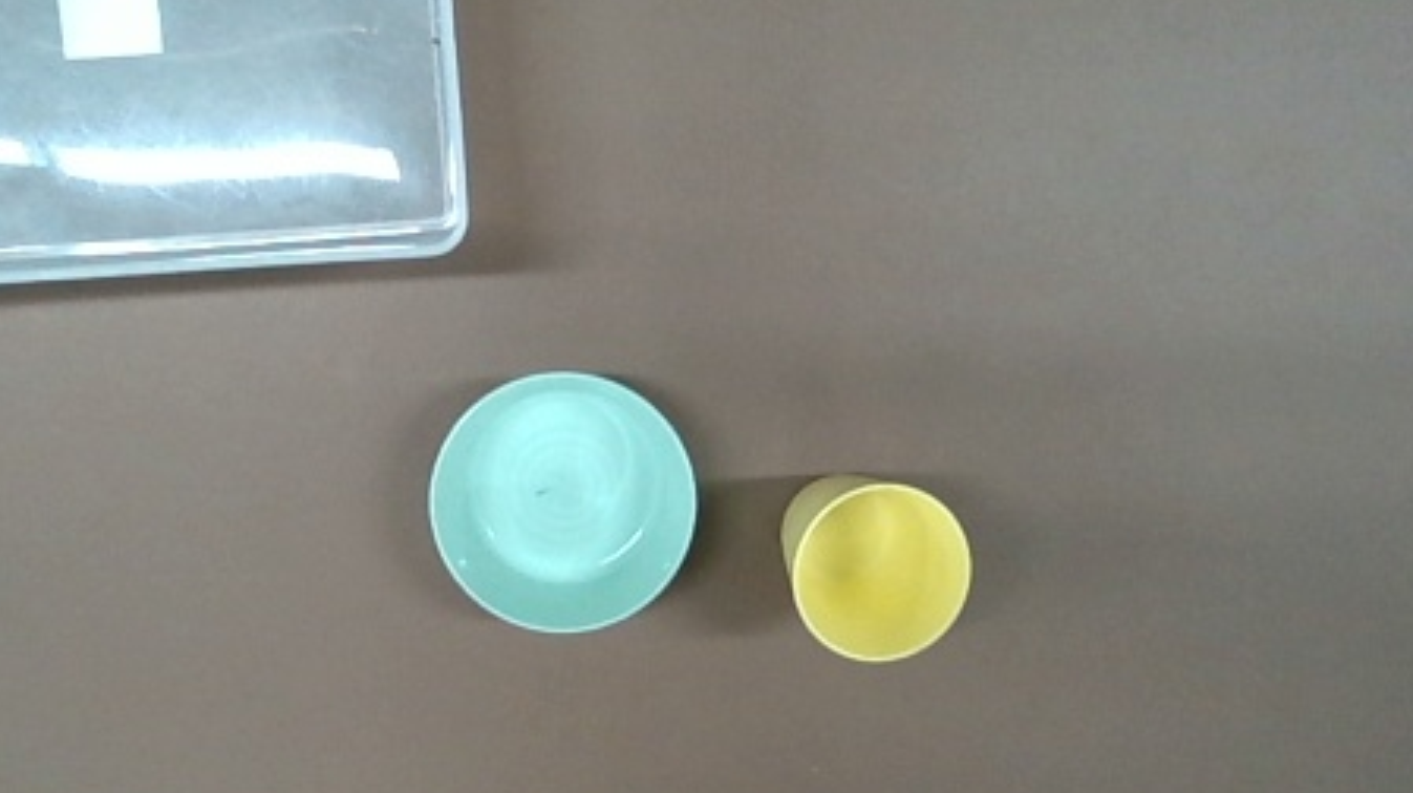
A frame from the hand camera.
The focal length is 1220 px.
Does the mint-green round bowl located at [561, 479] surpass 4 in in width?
Yes.
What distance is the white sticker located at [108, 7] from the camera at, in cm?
Approx. 54.9 cm.
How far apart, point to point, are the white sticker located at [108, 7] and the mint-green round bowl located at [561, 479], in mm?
Approx. 299 mm.
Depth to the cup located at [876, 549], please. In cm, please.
Approx. 58.3 cm.
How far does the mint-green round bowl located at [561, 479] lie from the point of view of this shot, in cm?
Approx. 58.7 cm.
